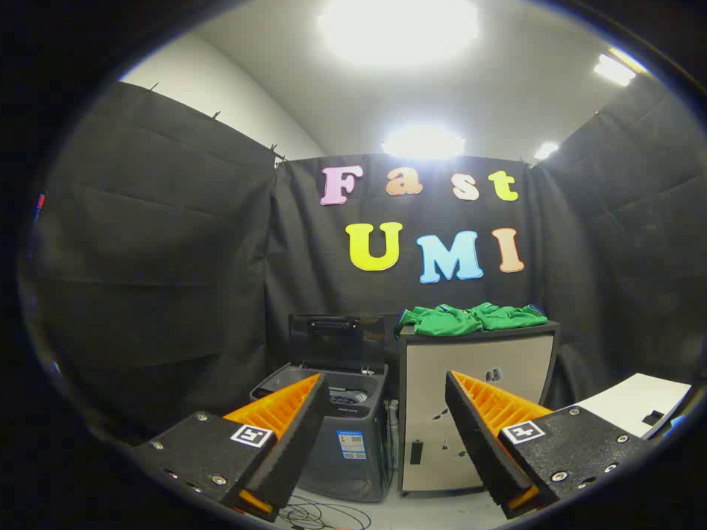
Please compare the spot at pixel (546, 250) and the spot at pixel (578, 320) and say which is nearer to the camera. the spot at pixel (578, 320)
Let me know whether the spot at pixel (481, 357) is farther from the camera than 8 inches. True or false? true
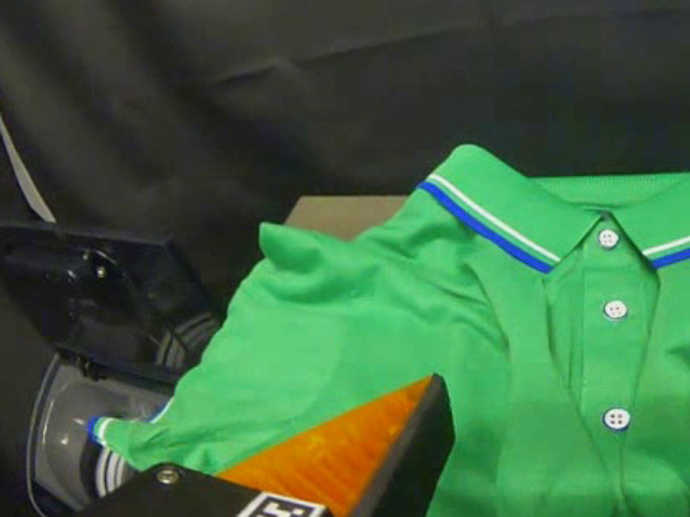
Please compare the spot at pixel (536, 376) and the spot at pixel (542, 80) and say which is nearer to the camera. the spot at pixel (536, 376)
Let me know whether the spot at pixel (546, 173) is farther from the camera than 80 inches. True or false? false
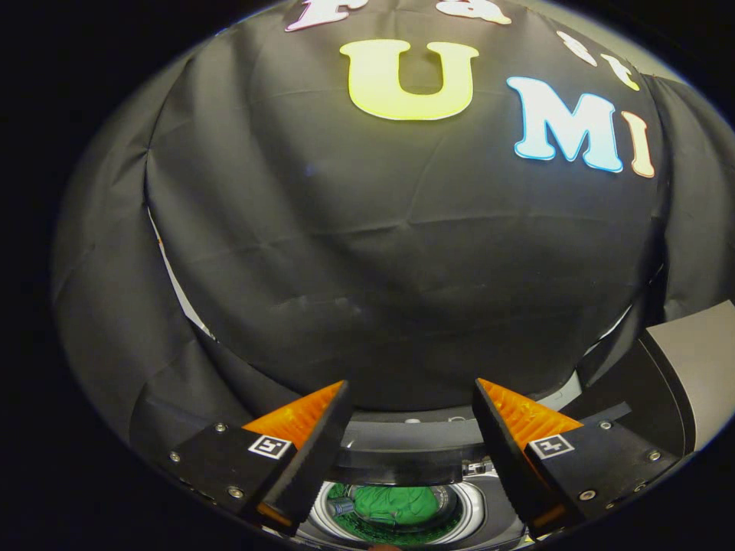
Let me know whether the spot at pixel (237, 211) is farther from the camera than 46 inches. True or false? false
